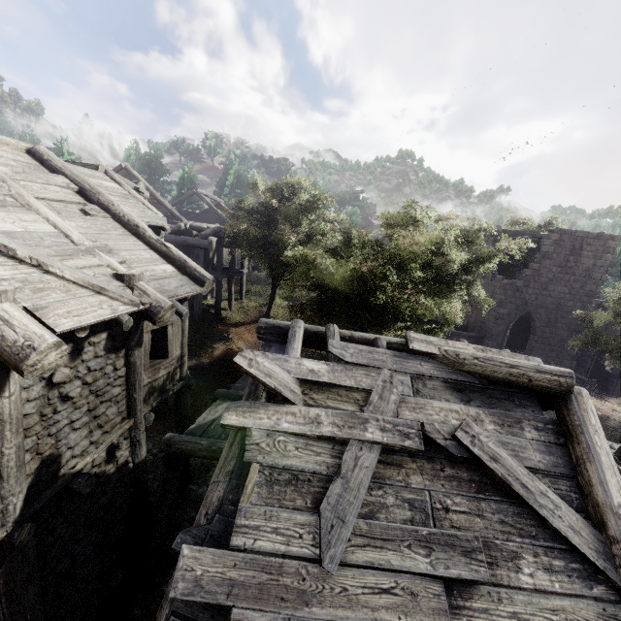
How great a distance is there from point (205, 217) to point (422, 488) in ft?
117

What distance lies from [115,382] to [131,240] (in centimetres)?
376

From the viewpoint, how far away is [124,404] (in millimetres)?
6727

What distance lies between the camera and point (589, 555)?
10.9 ft

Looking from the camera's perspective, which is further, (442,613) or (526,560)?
(526,560)

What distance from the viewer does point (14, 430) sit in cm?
438

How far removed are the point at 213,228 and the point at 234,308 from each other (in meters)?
6.64

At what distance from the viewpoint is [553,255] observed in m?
20.7

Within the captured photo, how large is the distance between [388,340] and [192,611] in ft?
13.7

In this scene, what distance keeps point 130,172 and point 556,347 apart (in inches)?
1239

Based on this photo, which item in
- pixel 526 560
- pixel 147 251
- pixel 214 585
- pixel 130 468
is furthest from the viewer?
pixel 147 251

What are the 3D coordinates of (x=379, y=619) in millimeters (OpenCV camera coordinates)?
(621, 2768, 2781)

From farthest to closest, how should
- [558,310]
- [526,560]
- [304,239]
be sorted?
[558,310] > [304,239] > [526,560]

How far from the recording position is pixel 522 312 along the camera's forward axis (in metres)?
21.7

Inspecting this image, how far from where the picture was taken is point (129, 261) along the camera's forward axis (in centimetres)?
718

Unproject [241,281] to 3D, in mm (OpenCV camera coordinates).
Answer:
(-5684, -2345, 25438)

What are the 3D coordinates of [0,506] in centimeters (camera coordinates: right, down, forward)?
(-436, 275, 436)

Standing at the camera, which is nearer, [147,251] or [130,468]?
[130,468]

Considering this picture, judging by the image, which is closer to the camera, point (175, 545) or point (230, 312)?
point (175, 545)

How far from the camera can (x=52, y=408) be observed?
5098 mm

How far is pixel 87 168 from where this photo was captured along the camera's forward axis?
10820 millimetres

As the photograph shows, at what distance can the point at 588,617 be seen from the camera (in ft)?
9.90

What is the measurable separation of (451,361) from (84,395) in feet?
21.3
